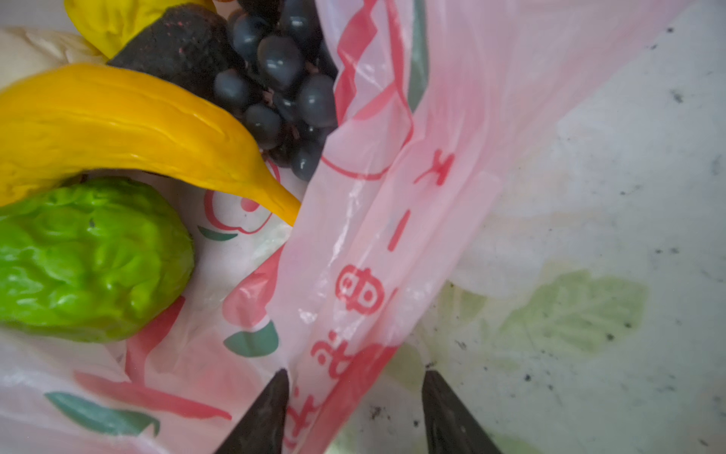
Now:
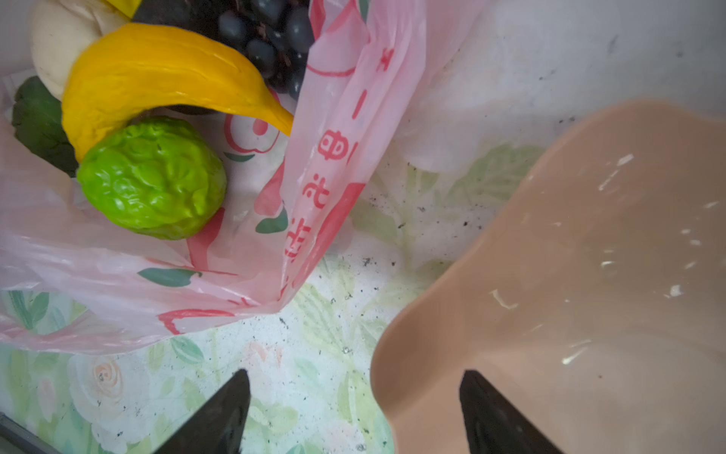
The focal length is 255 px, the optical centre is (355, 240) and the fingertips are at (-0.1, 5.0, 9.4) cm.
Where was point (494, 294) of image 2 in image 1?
out of view
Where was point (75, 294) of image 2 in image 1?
out of view
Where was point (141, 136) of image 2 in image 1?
[70, 204]
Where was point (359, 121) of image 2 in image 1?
[398, 254]
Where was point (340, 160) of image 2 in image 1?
[370, 316]
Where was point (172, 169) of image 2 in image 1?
[104, 256]
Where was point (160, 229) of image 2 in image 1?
[72, 335]
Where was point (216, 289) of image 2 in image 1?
out of view
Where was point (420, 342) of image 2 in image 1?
out of view
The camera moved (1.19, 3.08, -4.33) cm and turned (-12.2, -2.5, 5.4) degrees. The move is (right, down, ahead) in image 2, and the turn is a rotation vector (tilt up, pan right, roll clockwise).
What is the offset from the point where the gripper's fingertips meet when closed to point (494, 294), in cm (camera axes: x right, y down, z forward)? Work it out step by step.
Same point in image 1: out of view, so can't triangulate
Depth by eye ≈ 11.1 cm
Right of the camera ≈ 6.1 cm
Down from the camera ≈ 2.2 cm
Offset = (right, down, depth) − fingertips = (6.1, 2.2, 11.1) − (-0.1, 5.0, 9.4) = (6.2, -2.8, 1.7) cm
Is that point where the fingertips would close? no
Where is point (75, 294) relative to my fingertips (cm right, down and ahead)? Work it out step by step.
Same point in image 1: out of view, so can't triangulate
Depth by eye ≈ 13.6 cm
Right of the camera ≈ -15.0 cm
Down from the camera ≈ 2.6 cm
Offset = (right, down, depth) − fingertips = (-15.0, 2.6, 13.6) − (-0.1, 5.0, 9.4) = (-14.9, -2.4, 4.2) cm
Is that point where the fingertips would close? no
